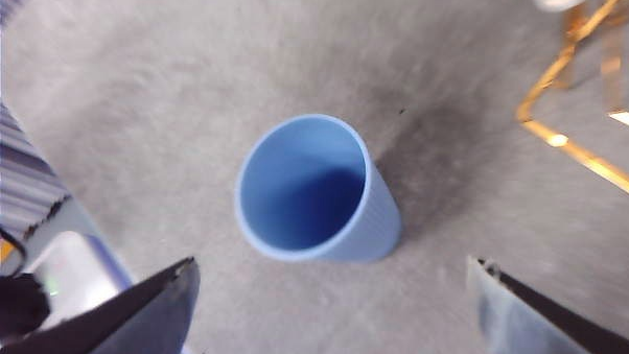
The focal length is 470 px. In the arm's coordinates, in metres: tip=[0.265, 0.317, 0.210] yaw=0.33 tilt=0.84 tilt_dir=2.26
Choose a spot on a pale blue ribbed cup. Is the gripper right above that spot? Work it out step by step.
Pale blue ribbed cup: pixel (311, 195)
Spot straight below the gripper: (449, 332)
Error right in the image ≈ -0.084 m
Error up in the image ≈ 0.090 m
Image right, in the arm's axes = (cos(yaw), sin(yaw)) = (cos(0.33), sin(0.33)) = (0.946, 0.324)
Image up, in the arm's axes = (-sin(yaw), cos(yaw)) = (-0.324, 0.946)
Move = error right × image right + error up × image up = -0.084 × (0.946, 0.324) + 0.090 × (-0.324, 0.946) = (-0.109, 0.058) m
Target = tip + move = (0.265, 0.317) + (-0.109, 0.058) = (0.156, 0.375) m
Distance to move = √((-0.109)² + 0.058²) = 0.123 m
Lined up (within 0.02 m)? 0.123 ≥ 0.02, so no
